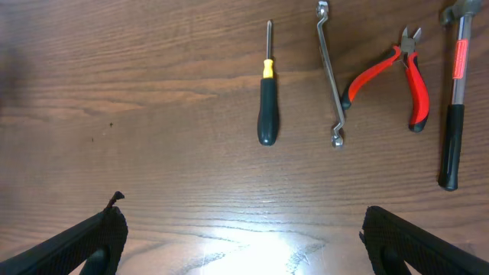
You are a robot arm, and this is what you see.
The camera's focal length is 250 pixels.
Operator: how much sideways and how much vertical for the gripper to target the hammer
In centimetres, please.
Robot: right: 19.8, then up: 8.1
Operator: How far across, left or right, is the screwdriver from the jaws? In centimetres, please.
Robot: right: 2.9
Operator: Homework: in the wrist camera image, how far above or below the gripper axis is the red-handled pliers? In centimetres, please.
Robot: up: 4.7
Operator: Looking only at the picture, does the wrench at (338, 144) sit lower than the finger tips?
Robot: no
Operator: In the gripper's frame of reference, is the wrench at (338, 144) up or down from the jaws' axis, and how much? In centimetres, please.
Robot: down: 4.6
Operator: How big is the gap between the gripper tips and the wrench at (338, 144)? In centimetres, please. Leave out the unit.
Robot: 19.8
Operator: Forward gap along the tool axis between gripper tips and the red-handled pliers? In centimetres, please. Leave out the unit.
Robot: 19.4
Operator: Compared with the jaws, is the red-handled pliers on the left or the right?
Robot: right
